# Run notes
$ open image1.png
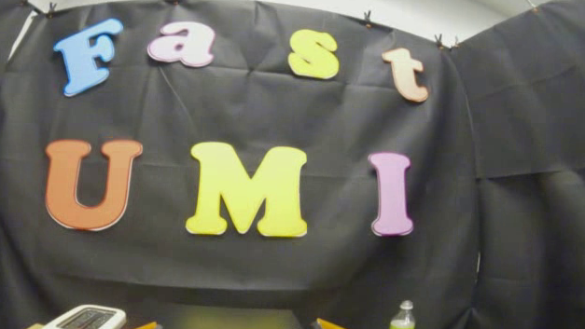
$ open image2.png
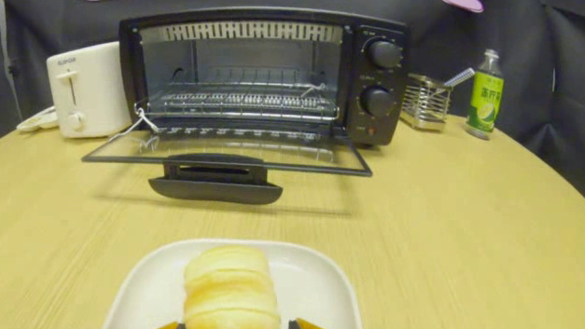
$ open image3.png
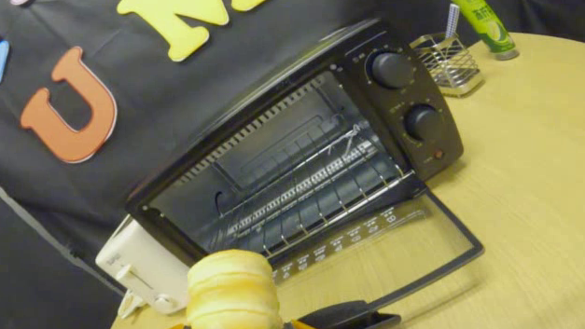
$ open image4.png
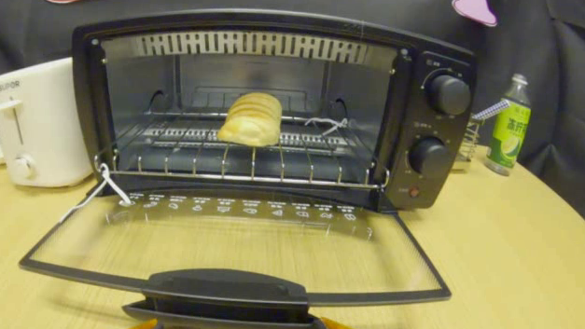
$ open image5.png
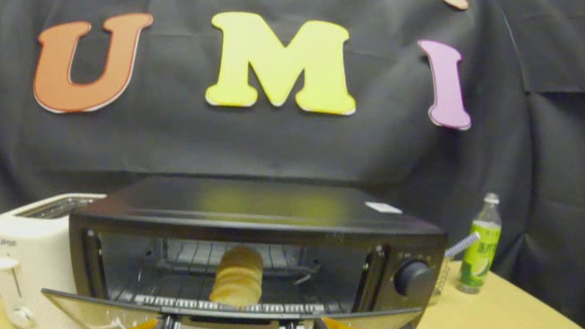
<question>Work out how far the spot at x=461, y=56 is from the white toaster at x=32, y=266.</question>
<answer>1.103 metres or so.</answer>
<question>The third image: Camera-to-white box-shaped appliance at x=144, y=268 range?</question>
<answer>Looks like 0.328 metres.</answer>
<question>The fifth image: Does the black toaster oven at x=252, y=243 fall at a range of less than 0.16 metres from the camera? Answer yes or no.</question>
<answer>No.</answer>
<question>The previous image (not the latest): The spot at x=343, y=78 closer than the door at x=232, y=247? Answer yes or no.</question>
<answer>No.</answer>
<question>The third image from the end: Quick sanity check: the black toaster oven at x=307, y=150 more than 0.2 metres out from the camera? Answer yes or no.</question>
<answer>Yes.</answer>
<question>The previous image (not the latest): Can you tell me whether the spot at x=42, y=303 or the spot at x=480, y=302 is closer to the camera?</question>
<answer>The nearer one is the spot at x=42, y=303.</answer>
